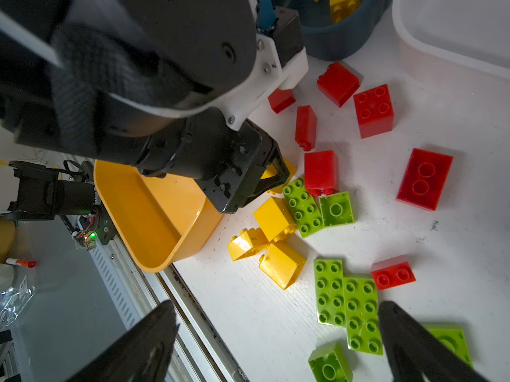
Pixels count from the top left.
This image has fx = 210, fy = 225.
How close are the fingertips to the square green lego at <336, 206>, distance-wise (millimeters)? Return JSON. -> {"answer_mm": 160}
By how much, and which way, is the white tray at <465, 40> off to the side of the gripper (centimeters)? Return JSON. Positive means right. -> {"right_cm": 19.1}
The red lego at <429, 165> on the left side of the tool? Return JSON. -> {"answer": false}
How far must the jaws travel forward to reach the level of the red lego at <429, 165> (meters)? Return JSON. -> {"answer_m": 0.129}
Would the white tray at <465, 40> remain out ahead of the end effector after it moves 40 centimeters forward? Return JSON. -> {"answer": false}
